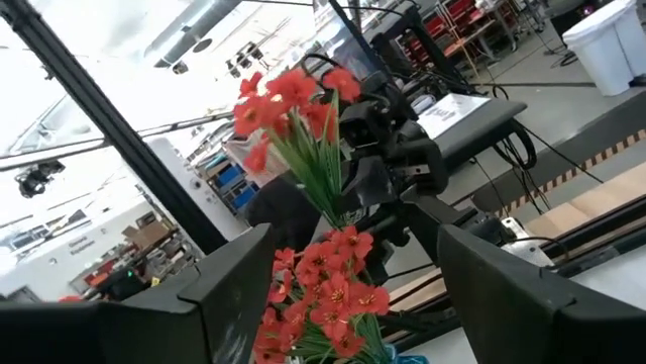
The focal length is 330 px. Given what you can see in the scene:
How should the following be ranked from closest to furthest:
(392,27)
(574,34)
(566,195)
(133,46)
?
(392,27) < (566,195) < (574,34) < (133,46)

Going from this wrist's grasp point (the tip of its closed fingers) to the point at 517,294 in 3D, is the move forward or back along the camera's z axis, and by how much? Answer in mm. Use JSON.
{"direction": "back", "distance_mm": 42}

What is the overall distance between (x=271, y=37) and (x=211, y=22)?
3.519 ft

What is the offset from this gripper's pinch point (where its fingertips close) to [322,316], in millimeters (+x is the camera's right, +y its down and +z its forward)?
(-15, 97, 175)

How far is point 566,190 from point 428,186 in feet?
7.256

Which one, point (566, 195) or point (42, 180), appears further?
point (42, 180)

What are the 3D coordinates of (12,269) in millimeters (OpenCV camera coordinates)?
(-3170, 853, 3253)

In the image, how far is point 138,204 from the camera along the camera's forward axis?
12.750 feet

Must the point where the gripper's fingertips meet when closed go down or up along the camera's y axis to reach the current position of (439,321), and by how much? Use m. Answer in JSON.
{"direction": "down", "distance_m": 0.213}

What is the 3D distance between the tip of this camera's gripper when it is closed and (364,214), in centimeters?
90.8

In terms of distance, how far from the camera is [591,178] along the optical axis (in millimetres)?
2020

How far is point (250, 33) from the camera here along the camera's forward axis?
13.511ft

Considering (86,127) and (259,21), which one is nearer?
(86,127)

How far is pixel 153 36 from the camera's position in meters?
3.302

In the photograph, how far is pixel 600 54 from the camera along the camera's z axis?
2676 mm

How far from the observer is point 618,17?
2.551 meters

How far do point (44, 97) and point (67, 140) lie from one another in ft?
1.604

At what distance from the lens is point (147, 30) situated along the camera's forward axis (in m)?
3.225

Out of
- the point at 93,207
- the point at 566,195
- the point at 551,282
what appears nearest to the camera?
the point at 551,282

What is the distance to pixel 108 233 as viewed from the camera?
3.728 m

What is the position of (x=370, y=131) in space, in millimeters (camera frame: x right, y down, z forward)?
(53, -63, 395)

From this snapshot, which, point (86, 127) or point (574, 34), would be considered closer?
point (574, 34)

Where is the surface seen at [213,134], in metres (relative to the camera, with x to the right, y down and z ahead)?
(-1.537, -0.670, 4.403)

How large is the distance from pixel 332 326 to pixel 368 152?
8.47 inches

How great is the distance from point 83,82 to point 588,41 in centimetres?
347.9

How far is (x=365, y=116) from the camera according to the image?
388 mm

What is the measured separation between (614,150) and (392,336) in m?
2.388
